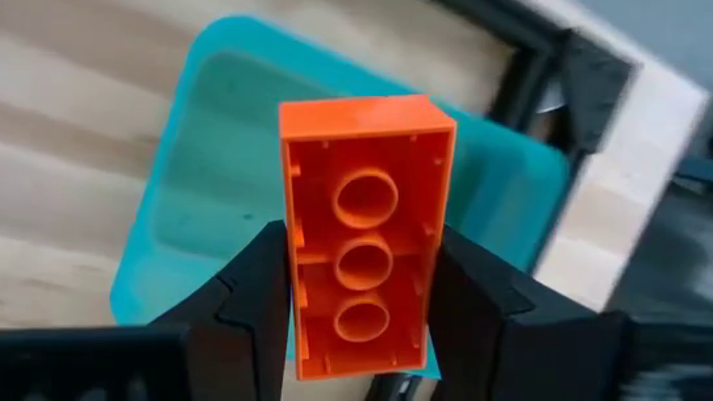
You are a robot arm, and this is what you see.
In the real scene, the green tray located at (212, 204) and the red-orange block located at (366, 232) are separated by 149 millimetres, point to point.
The actual length of the red-orange block located at (366, 232) is close to 66 millimetres.
For the red-orange block located at (366, 232), the width is 32 millimetres.
The distance from the camera to the green tray located at (212, 204) is 227 millimetres.
Seen from the camera, the red-orange block located at (366, 232) lies at a depth of 92 millimetres.
